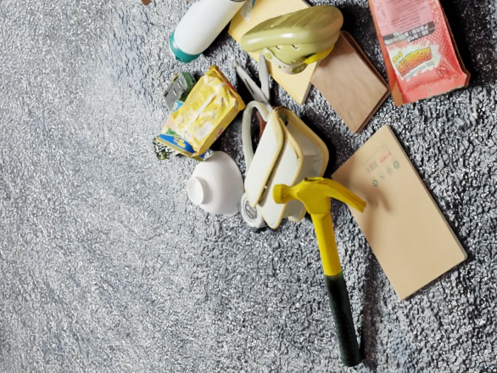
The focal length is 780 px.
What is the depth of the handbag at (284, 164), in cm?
120.9
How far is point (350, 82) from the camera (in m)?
1.089
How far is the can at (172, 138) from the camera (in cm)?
137.3
